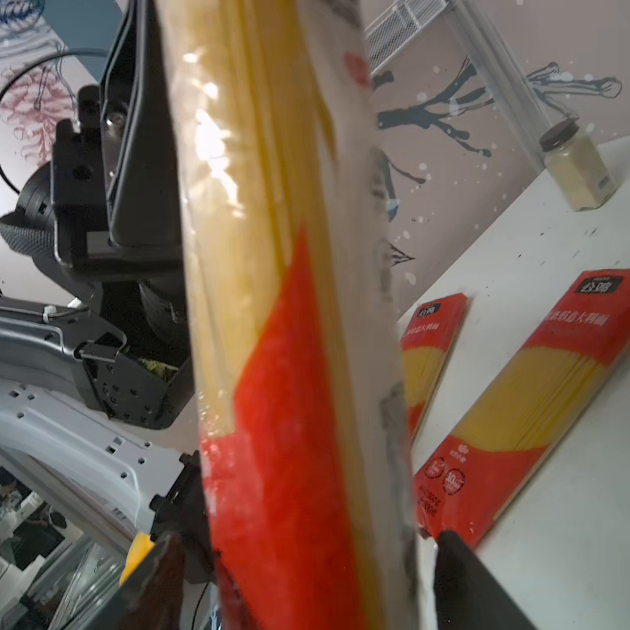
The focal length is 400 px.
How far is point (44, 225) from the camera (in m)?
0.219
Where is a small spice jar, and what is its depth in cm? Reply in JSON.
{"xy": [575, 164], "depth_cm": 49.8}
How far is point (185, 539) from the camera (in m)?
0.349
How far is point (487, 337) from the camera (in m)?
0.480
